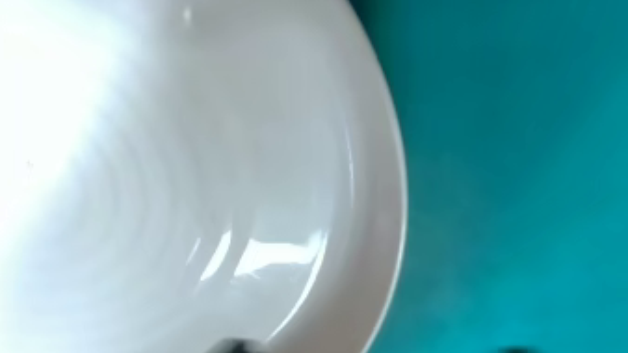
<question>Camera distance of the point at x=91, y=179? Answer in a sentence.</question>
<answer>I'd say 15.1cm.</answer>
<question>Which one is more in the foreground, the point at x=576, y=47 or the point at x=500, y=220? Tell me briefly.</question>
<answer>Looks like the point at x=576, y=47.</answer>
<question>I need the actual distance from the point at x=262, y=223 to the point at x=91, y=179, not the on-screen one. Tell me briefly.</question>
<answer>Somewhere around 4.2cm.</answer>
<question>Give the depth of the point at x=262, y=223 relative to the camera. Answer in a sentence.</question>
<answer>The camera is 15.5cm from the point at x=262, y=223.</answer>
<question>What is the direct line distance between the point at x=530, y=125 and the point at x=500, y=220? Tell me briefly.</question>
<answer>About 2.8cm, straight-line.</answer>
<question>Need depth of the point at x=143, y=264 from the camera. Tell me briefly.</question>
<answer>16.1cm.</answer>
